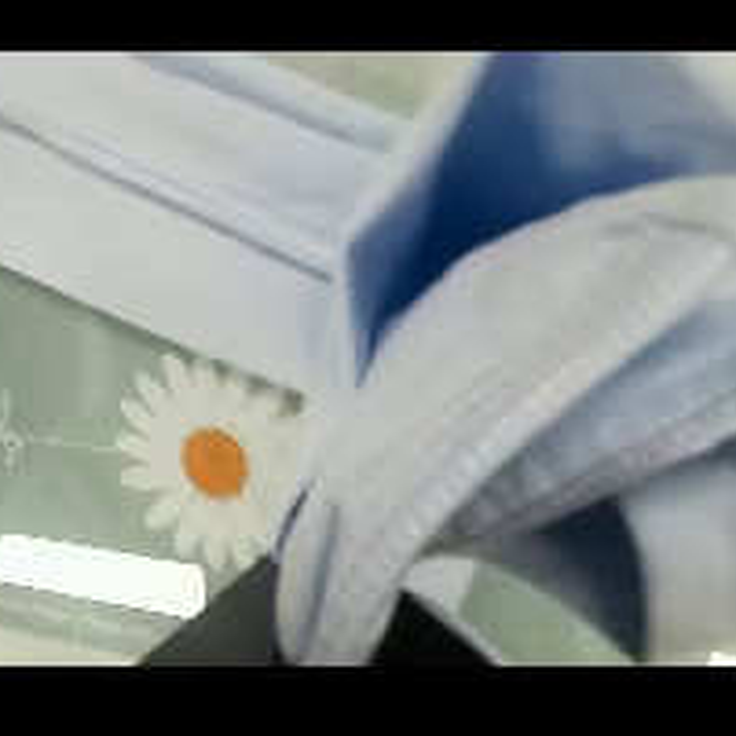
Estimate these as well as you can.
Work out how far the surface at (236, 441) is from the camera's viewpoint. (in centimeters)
46.7 cm.
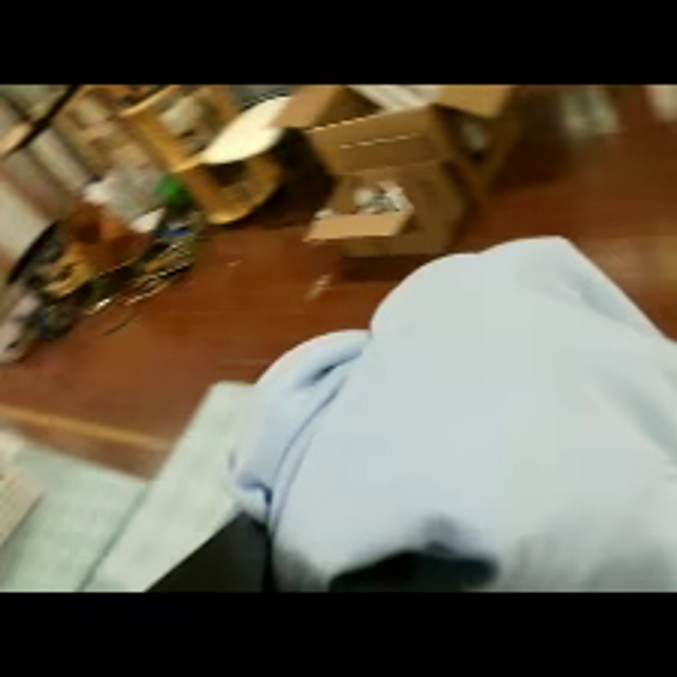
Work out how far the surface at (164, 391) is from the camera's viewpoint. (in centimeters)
234.1 cm.
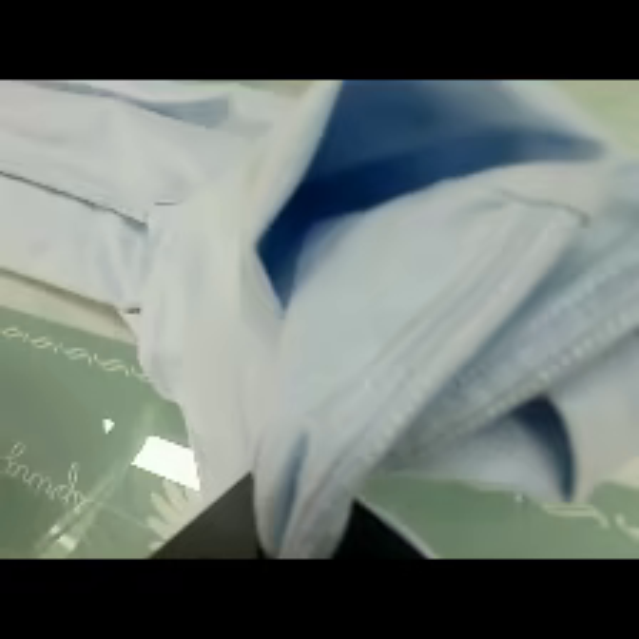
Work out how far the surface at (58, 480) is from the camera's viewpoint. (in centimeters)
52.9 cm.
